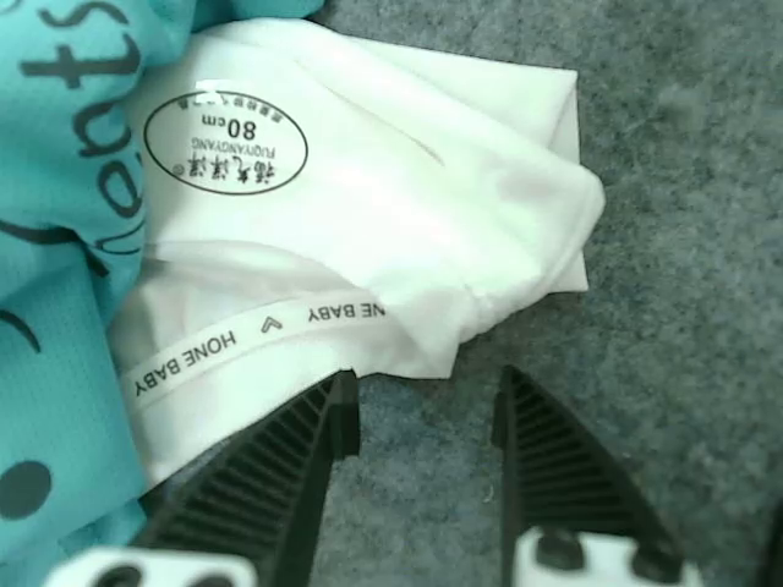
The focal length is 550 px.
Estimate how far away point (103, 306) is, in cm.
12.6
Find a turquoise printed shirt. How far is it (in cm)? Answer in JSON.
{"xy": [61, 366], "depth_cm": 11.6}
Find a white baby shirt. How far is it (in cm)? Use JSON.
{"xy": [367, 232], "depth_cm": 12.1}
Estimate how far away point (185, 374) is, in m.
0.137
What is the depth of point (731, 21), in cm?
14.5
